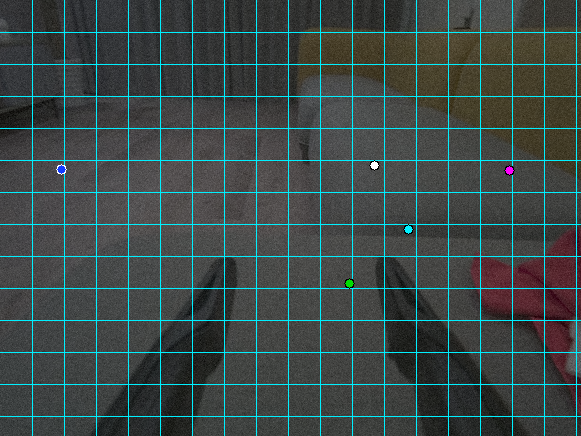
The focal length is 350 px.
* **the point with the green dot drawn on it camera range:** 331 mm
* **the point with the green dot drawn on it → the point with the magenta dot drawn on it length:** 579 mm
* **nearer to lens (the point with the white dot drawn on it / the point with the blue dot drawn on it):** the point with the white dot drawn on it
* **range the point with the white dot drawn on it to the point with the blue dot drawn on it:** 1560 mm
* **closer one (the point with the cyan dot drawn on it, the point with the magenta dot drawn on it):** the point with the cyan dot drawn on it
